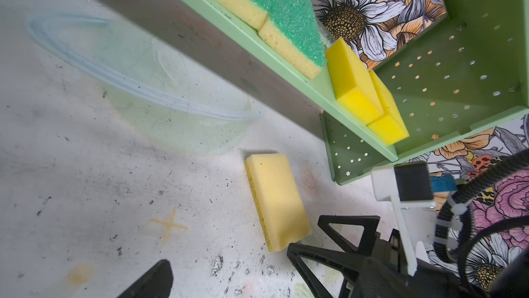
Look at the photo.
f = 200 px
- To crop this photo so the resting sponge located at (289, 32) is cut out but the yellow sponge located at (388, 126) stays in, which side should be trimmed: right or left?
- Left.
- If x were measured rightward from the left edge, which of the yellow sponge located at (388, 126) and the image centre would have the higher x, the object or the centre?
- The object.
- Suppose the gripper picks items starting from the bottom of the frame and working up. Which of the yellow sponge located at (388, 126) or the resting sponge located at (289, 32) does it pick first?
- The yellow sponge.
